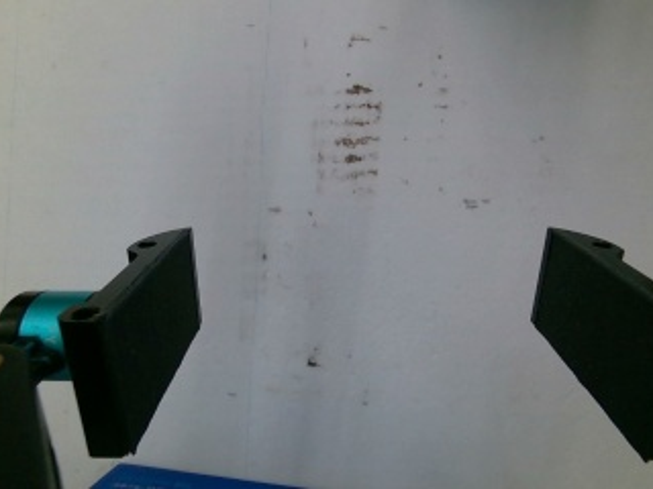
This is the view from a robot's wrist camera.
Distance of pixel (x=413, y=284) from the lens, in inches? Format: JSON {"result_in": 11.3}
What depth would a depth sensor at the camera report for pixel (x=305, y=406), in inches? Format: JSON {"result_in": 11.6}
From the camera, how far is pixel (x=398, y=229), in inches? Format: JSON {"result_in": 11.3}
